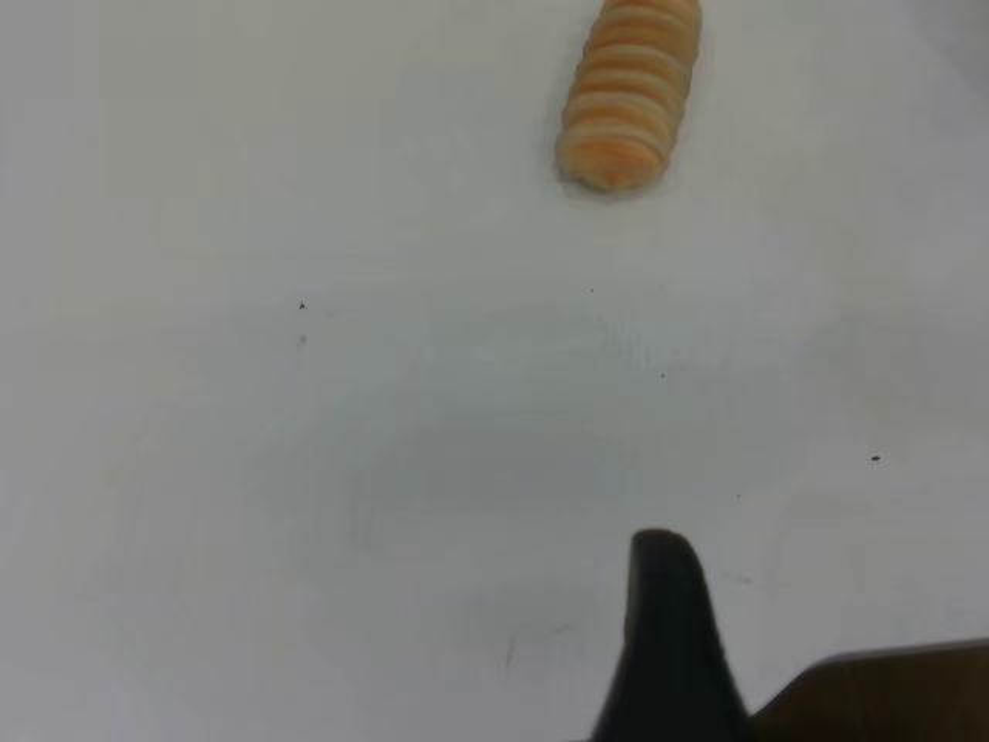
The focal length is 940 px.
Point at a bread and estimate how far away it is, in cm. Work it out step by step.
Position in the image: (623, 115)
Edges: (576, 77), (684, 104)
Apparent size = sqrt((684 - 576)^2 + (104 - 77)^2) = 111 px
Physical size: about 6.2 cm
Depth = focal length * physical size / apparent size = 940 * 6.2 / 111 = 52.5 cm
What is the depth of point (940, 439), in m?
0.462
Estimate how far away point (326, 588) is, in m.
0.433
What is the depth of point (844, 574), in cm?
43.3
